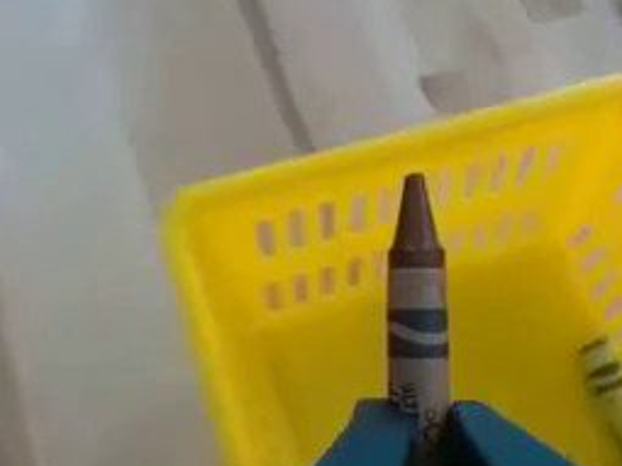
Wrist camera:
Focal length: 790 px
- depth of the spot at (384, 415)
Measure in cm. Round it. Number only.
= 10
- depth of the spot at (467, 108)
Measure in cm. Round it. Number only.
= 24
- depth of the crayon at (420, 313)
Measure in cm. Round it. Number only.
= 10
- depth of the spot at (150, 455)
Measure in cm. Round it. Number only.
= 19
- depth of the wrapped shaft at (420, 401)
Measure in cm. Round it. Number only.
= 10
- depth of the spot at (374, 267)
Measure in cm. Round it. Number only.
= 19
